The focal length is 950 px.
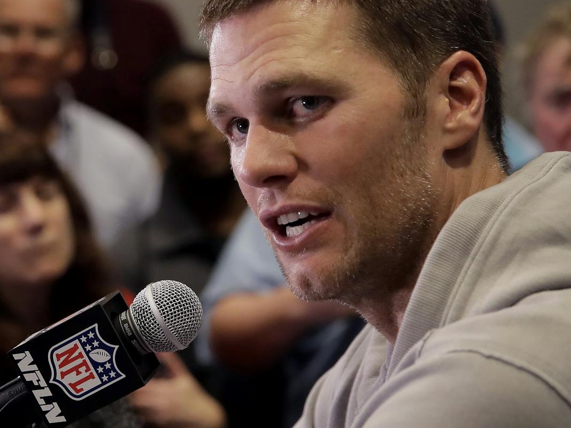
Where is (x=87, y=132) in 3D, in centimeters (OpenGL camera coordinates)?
(-82, 34, -394)

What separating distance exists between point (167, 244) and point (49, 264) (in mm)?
620

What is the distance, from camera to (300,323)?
2709 millimetres

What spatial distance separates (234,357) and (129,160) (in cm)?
141

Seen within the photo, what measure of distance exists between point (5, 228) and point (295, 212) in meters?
1.56

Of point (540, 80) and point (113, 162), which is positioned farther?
point (113, 162)

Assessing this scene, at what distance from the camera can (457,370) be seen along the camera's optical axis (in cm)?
101

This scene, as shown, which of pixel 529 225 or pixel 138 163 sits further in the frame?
pixel 138 163

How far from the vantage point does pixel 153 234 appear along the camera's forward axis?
3343mm

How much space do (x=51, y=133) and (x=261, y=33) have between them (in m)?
2.61

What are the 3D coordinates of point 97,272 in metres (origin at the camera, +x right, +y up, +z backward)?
(-0.56, -0.18, -2.82)

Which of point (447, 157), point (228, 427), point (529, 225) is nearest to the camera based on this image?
point (529, 225)

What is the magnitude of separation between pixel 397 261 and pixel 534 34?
2.13 m

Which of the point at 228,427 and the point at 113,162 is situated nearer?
the point at 228,427

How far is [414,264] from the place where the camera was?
140 centimetres

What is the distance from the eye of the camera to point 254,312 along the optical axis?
2813mm

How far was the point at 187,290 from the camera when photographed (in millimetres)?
1311

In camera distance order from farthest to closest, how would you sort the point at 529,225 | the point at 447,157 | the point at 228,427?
1. the point at 228,427
2. the point at 447,157
3. the point at 529,225

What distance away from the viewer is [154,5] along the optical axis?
463 cm

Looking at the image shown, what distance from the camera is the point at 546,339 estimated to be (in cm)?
103

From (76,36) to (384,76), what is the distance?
2.82m

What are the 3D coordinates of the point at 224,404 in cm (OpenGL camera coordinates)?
(-18, -56, -278)

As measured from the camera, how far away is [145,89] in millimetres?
4385
